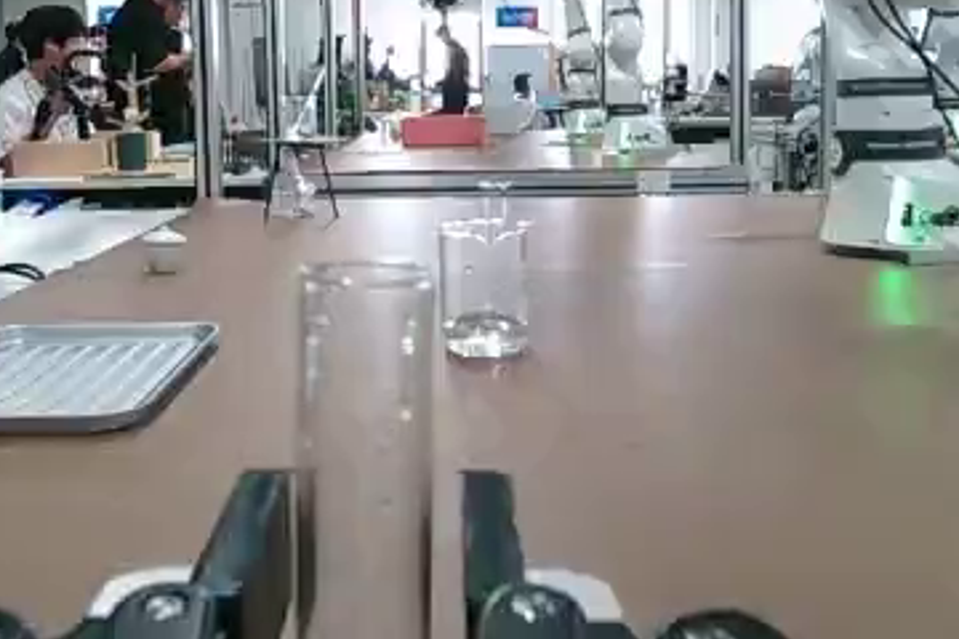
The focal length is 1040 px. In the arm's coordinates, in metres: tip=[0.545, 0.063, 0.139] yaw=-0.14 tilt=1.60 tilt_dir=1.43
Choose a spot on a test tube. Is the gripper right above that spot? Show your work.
Test tube: at (366, 525)
Spot straight below the gripper: below the picture
Offset right in the picture ~ 0.000 m
Offset up in the picture ~ -0.022 m (measured parallel to the ground, though from here the point appears above the landing spot)
Picture right, in the arm's axes = (cos(yaw), sin(yaw)) = (cos(-0.14), sin(-0.14)) = (0.990, -0.140)
Picture up, in the arm's axes = (-sin(yaw), cos(yaw)) = (0.140, 0.990)
Move = offset right * picture right + offset up * picture up = 0.000 * (0.990, -0.140) + (-0.022) * (0.140, 0.990) = (-0.003, -0.022) m
New position = tip + move = (0.545, 0.063) + (-0.003, -0.022) = (0.542, 0.041) m
Length of the move = sqrt((-0.003)**2 + (-0.022)**2) = 0.022 m
Lined up (within 0.02 m)? 0.022 >= 0.02, so no
